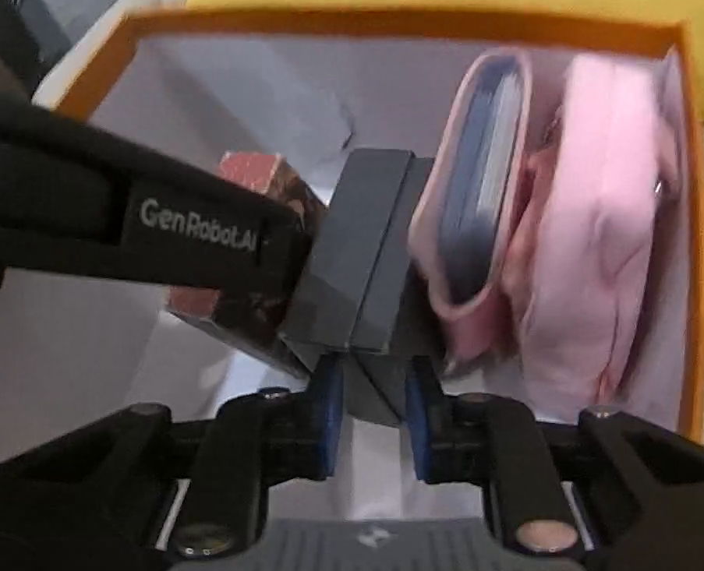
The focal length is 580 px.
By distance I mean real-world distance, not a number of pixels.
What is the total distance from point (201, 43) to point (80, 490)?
7.59 inches

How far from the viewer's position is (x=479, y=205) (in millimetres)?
157

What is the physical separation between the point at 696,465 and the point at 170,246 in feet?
0.281

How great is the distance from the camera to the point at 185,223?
0.092 m

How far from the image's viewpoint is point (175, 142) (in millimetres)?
255

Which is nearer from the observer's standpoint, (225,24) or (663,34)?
(663,34)

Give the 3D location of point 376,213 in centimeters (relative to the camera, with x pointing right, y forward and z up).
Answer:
(0.7, 16.3, 2.0)

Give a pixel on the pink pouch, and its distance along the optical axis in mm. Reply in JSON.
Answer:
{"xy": [590, 237], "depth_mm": 130}

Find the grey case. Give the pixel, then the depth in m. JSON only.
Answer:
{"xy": [360, 252], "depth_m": 0.160}

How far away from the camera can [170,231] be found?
8.9 centimetres

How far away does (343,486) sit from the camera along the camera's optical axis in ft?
0.733

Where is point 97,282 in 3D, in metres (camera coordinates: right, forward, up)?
(-0.109, 0.233, 0.000)

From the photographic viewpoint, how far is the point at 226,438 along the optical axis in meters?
0.081

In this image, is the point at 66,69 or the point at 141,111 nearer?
the point at 141,111

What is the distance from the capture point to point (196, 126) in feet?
0.846

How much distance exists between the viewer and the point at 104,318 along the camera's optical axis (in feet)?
0.792

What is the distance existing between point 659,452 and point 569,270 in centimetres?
6.7

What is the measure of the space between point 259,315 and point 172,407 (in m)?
0.121

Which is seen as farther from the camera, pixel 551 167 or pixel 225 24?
pixel 225 24
